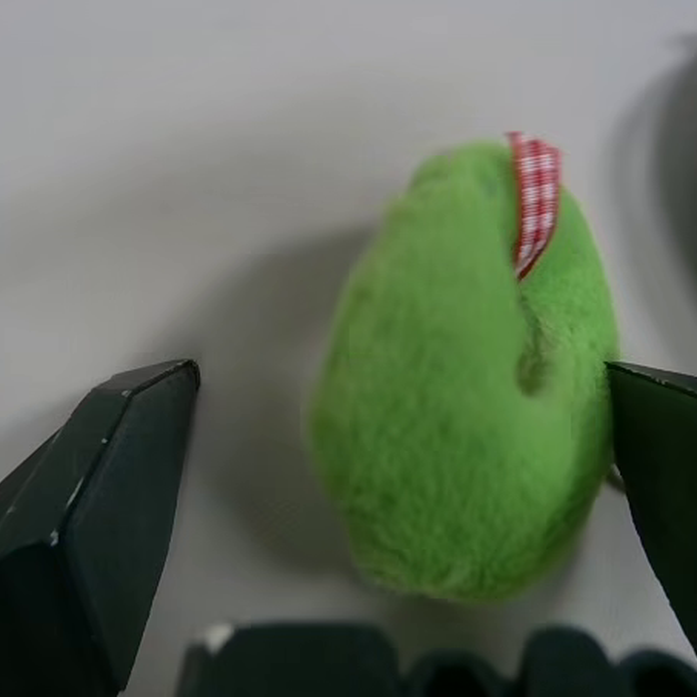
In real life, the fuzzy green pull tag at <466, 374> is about 67 mm long.
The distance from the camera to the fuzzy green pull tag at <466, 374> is 72 mm.
